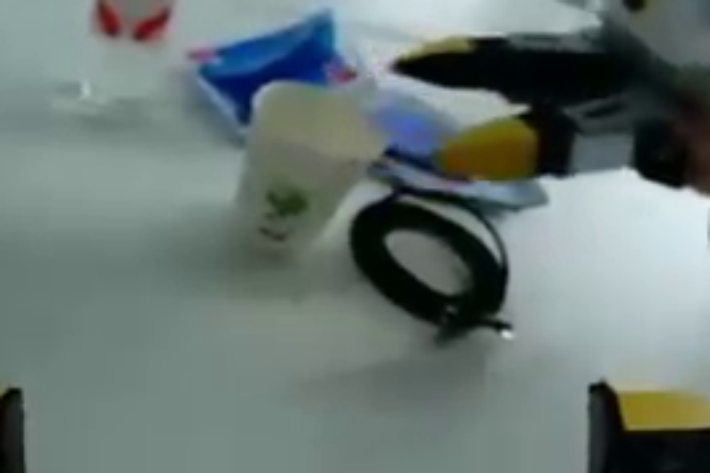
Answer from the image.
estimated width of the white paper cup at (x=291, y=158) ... 59mm.
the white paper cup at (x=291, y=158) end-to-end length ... 94mm.
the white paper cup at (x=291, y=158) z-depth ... 283mm.
